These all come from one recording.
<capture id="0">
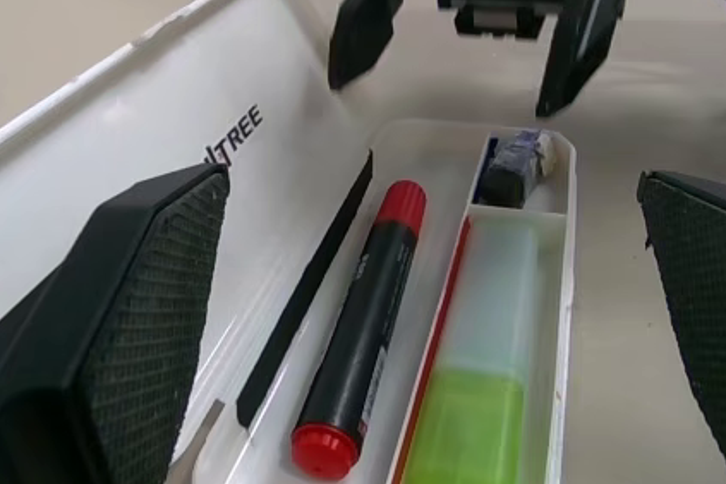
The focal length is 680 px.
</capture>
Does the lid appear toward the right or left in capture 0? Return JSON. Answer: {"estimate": "left"}
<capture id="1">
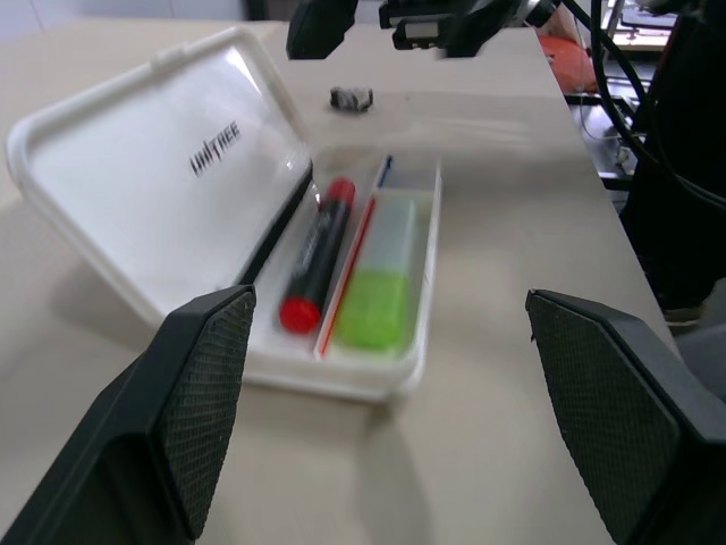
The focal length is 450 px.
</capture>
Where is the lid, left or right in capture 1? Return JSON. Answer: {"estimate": "left"}
